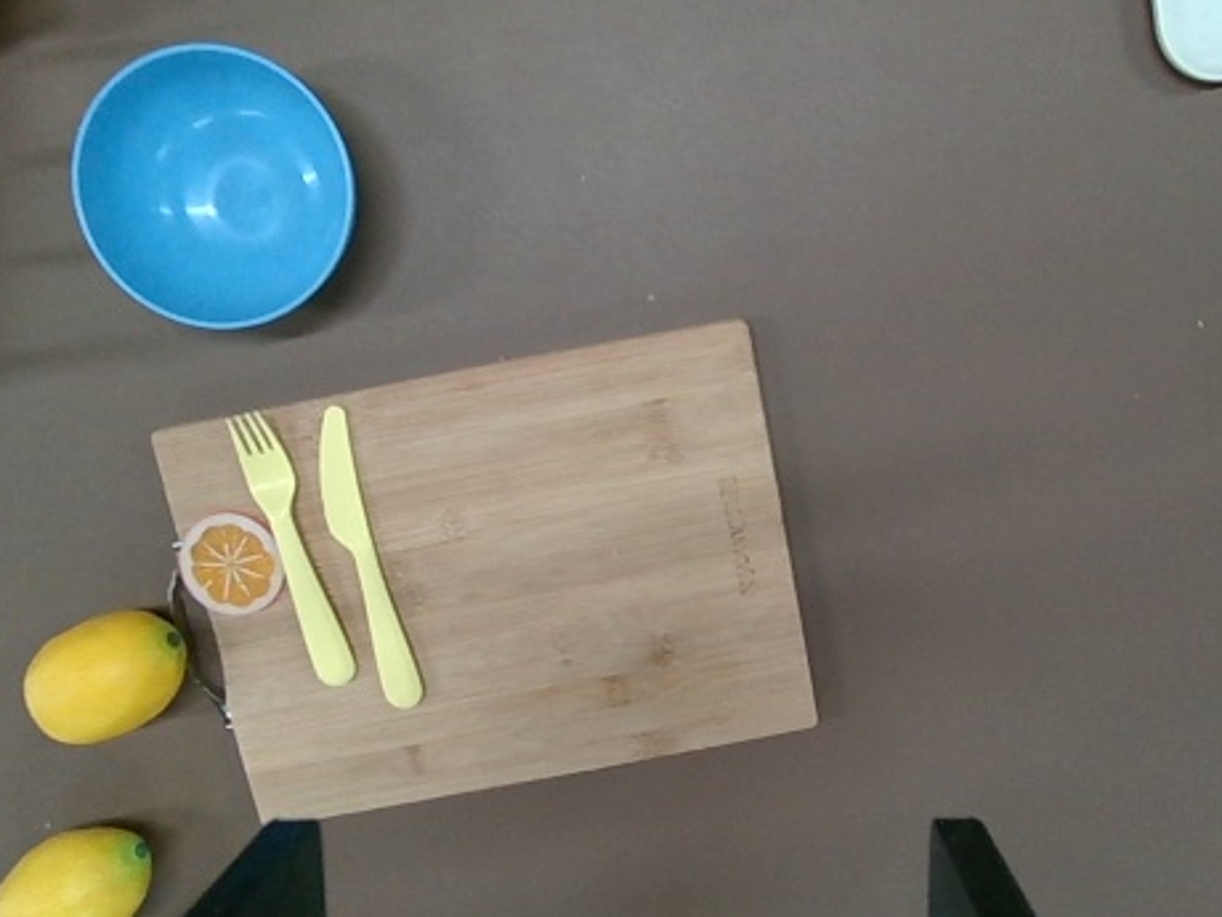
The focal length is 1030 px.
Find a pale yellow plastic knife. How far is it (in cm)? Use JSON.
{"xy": [341, 482], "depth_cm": 55.8}
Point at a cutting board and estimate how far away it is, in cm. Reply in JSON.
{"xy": [575, 506], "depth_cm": 56.7}
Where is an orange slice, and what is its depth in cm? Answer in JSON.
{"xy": [227, 554], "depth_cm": 56.2}
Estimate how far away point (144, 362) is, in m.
0.560
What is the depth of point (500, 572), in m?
0.572
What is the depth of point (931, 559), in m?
0.592
